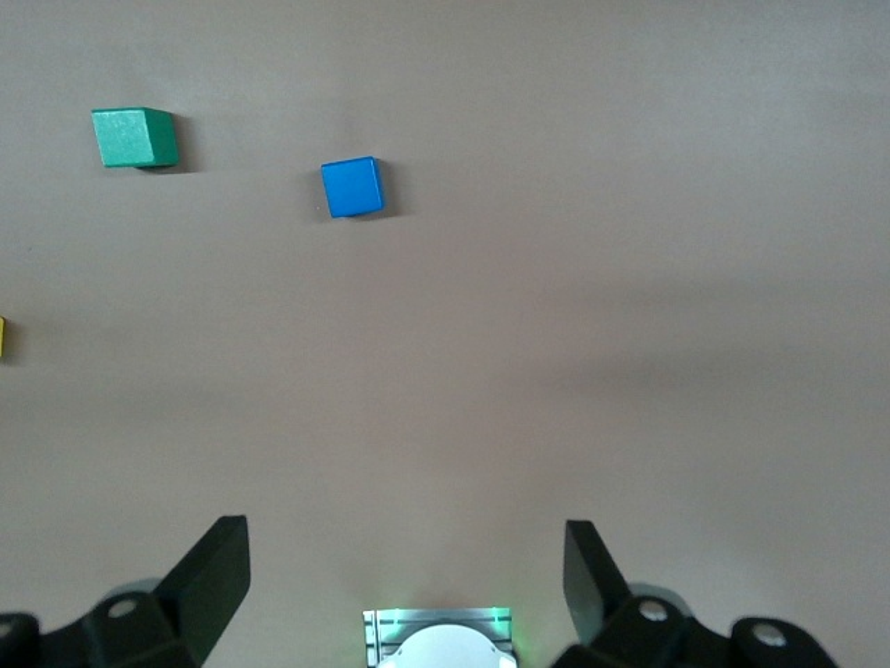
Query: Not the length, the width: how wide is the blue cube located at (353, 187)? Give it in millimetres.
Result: 52 millimetres.
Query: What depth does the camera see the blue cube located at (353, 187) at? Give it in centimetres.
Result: 50.4 centimetres.
